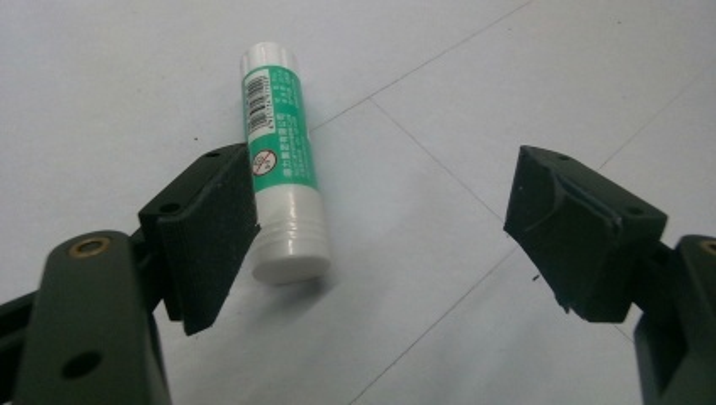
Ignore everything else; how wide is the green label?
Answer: Approx. 20 millimeters
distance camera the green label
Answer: Approx. 131 millimeters
